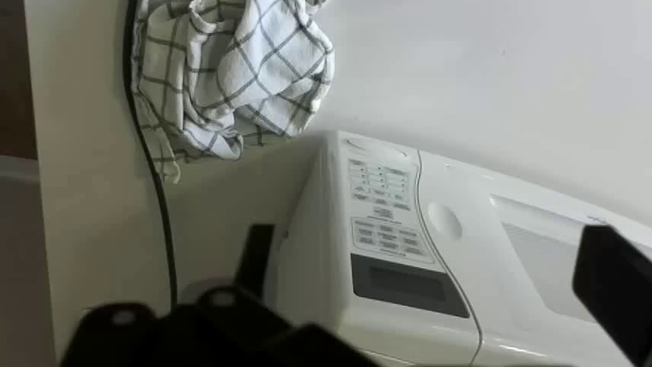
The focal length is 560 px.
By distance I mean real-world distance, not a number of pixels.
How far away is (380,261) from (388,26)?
0.891 ft

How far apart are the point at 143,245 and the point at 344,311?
1.456 ft

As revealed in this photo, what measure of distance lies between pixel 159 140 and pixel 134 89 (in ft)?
0.196

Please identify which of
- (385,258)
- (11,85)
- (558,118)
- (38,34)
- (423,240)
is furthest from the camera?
(11,85)

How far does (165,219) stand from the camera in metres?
0.674

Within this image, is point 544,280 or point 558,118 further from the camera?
point 558,118

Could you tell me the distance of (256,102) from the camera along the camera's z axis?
60.8 centimetres

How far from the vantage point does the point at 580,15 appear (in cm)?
56.9

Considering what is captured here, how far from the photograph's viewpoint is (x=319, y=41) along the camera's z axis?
22.51 inches

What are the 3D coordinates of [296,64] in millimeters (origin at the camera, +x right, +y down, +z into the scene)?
(-30, -120, 566)

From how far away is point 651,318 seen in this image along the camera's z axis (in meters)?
0.126

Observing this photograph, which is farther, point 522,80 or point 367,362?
point 522,80

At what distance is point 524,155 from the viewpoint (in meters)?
0.651

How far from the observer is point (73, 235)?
0.720 metres

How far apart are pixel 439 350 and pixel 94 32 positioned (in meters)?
0.470

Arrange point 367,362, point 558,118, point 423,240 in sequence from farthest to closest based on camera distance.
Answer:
point 558,118, point 423,240, point 367,362

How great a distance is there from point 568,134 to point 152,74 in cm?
45.7

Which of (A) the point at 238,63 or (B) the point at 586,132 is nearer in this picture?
(A) the point at 238,63

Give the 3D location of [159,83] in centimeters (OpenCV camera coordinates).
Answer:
(-16.7, -10.0, 55.6)

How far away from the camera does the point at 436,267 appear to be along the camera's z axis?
43.8 cm

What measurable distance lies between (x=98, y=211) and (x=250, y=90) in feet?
0.953

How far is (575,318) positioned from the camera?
439 mm

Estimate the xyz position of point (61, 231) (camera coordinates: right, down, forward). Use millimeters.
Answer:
(-344, 62, 717)
